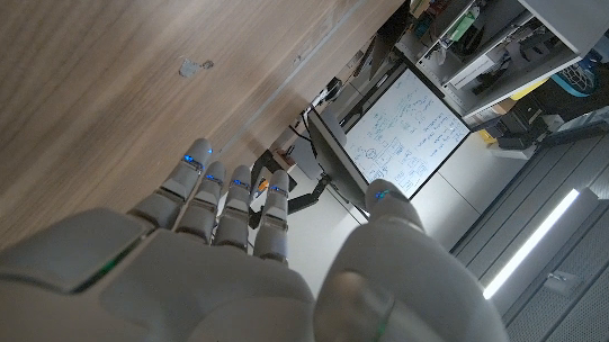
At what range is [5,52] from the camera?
10.8 cm

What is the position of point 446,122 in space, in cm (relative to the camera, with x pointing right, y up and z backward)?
(113.8, 36.0, -218.2)

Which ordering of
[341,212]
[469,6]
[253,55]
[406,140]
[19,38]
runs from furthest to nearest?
[341,212]
[406,140]
[469,6]
[253,55]
[19,38]

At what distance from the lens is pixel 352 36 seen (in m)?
0.579

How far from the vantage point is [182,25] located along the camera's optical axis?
7.16 inches

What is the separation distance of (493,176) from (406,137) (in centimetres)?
97.5

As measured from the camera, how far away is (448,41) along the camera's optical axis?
1995 mm

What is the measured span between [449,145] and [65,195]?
7.934 feet

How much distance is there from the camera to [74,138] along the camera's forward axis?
0.167 metres

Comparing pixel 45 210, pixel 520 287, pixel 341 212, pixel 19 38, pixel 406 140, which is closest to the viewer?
pixel 19 38

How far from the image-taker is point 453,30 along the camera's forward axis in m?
1.893

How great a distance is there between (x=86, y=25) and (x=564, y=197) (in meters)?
2.414

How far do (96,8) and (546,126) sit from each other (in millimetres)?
2821

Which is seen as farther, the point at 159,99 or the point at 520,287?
the point at 520,287

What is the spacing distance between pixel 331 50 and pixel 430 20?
2123mm

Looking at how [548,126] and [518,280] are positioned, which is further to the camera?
[548,126]

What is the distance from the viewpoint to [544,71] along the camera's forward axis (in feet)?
5.498

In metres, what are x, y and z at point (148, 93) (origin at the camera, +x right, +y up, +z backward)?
(-0.129, 0.058, -0.197)

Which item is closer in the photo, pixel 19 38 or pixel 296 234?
pixel 19 38

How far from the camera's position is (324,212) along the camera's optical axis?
234.9cm

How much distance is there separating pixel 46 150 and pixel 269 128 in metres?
0.425

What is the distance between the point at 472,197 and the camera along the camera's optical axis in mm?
2425

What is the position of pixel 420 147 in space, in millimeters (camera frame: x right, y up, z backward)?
(932, 167, -2158)
